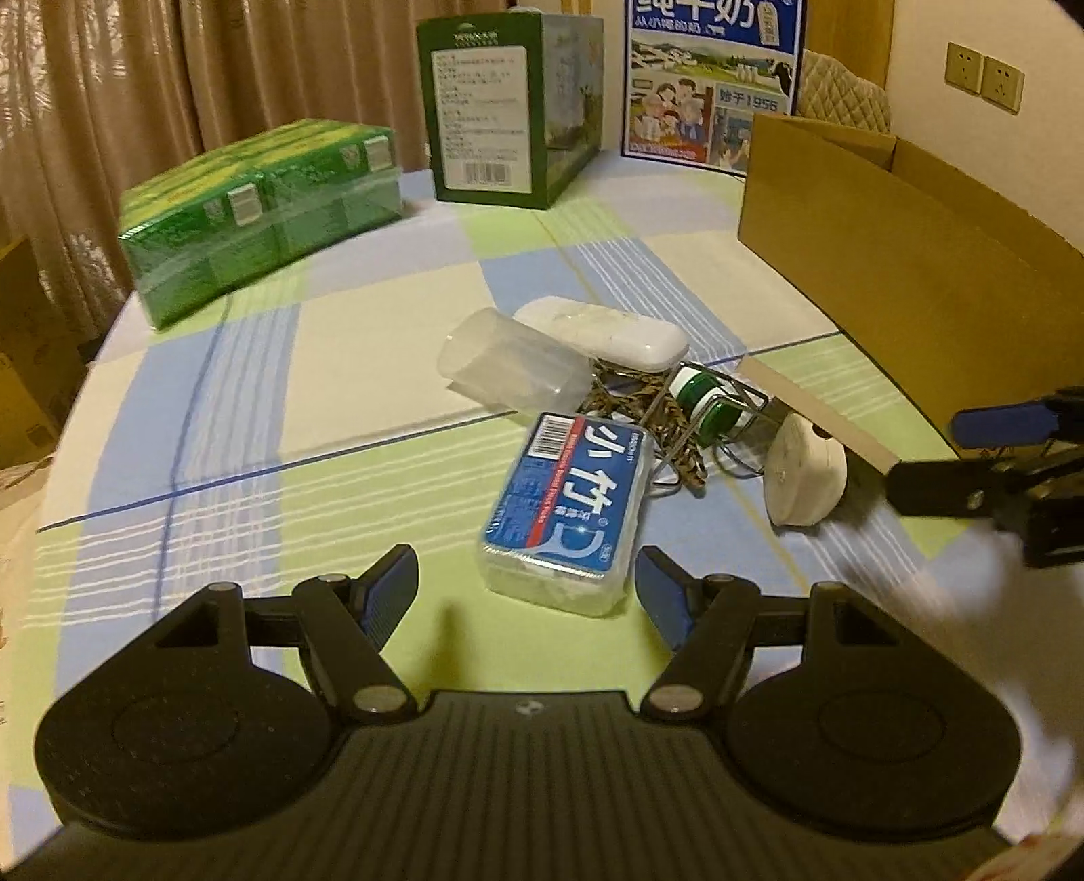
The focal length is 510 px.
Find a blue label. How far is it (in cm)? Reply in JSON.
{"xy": [563, 516], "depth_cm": 18.8}
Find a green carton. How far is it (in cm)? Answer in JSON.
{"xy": [509, 109], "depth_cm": 39.8}
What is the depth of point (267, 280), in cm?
38.8
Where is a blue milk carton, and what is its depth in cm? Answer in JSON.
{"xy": [712, 82], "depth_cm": 48.9}
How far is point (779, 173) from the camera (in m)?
0.337
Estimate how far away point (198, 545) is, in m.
0.211
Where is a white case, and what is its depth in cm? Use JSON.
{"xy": [603, 333], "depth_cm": 27.2}
